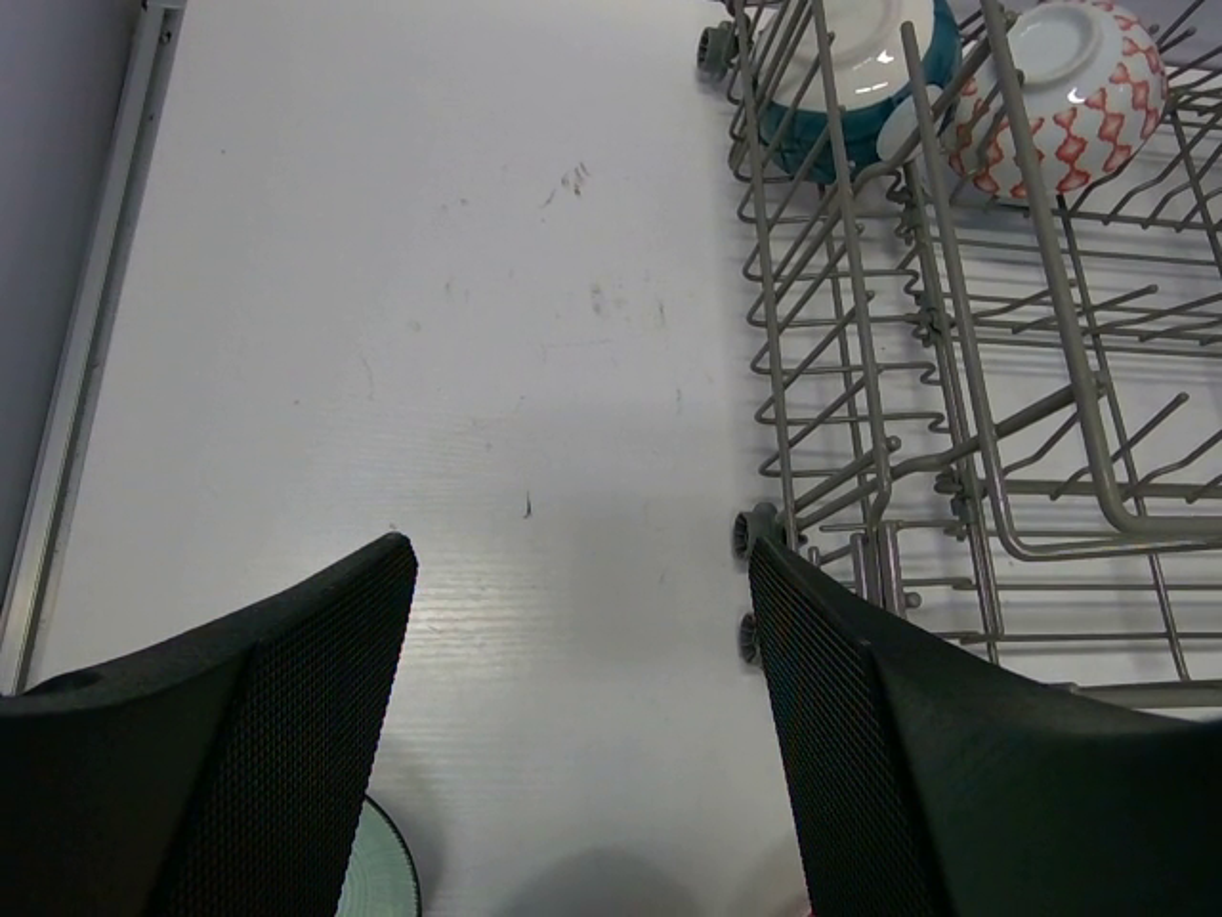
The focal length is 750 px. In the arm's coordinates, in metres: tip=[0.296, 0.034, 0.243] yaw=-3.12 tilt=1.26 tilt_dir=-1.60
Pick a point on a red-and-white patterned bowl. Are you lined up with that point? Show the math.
Red-and-white patterned bowl: pixel (1093, 67)
Where the gripper would land if lowered straight down: (522, 671)
Offset right in the picture ≈ 0.277 m
Offset up in the picture ≈ 0.302 m
Picture right, in the arm's axes = (cos(yaw), sin(yaw)) = (cos(-3.12), sin(-3.12)) = (-1.000, -0.022)
Picture up, in the arm's axes = (-sin(yaw), cos(yaw)) = (0.022, -1.000)
Move = offset right × picture right + offset up × picture up = 0.277 × (-1.000, -0.022) + 0.302 × (0.022, -1.000) = (-0.270, -0.308) m
Goal = tip + move = (0.296, 0.034) + (-0.270, -0.308) = (0.026, -0.274) m
Distance to move = √((-0.270)² + (-0.308)²) = 0.410 m
Lined up (within 0.02 m)? 0.410 ≥ 0.02, so no
